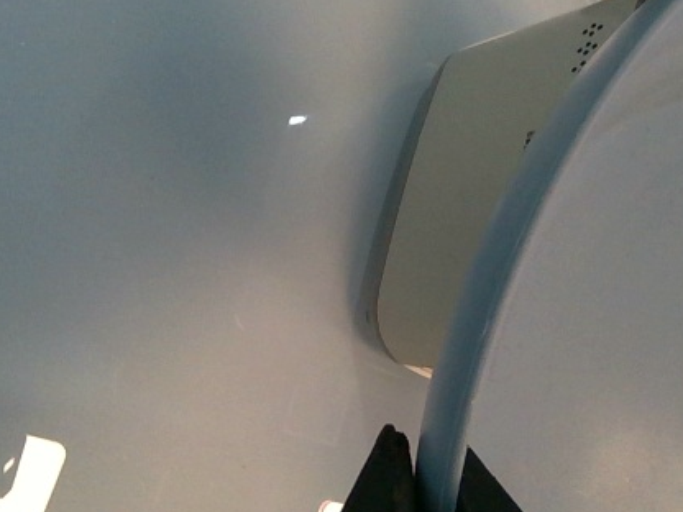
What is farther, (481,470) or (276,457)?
(276,457)

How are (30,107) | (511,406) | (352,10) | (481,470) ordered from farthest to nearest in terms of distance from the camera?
1. (352,10)
2. (30,107)
3. (511,406)
4. (481,470)

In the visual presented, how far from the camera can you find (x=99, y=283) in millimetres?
347

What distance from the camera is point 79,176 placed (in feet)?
1.13

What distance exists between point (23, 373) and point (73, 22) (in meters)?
0.18

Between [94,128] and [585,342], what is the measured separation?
298 mm

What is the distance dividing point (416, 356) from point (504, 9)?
0.31 metres

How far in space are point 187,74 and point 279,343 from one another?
16.7cm

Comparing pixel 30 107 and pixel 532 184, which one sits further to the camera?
pixel 30 107

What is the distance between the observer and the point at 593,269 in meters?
0.12

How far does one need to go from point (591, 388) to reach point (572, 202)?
3.8cm

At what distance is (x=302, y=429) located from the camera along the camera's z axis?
0.42 metres

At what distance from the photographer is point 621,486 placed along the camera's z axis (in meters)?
0.14

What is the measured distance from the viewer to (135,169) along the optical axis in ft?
1.19

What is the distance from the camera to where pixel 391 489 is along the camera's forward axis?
8.0 cm

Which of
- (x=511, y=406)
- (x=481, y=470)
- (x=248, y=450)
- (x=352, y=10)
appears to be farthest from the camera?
(x=352, y=10)

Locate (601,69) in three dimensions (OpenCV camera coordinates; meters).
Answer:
(0.036, -0.025, 0.090)

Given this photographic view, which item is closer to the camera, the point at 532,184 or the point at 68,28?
the point at 532,184

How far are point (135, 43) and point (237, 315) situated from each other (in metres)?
0.16

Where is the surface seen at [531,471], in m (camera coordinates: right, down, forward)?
(0.036, 0.041, 0.122)

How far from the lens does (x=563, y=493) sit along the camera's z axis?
12.7 cm

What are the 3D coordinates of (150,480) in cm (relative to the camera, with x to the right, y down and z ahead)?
(-10.6, 12.4, 35.5)

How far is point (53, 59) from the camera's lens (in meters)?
0.34
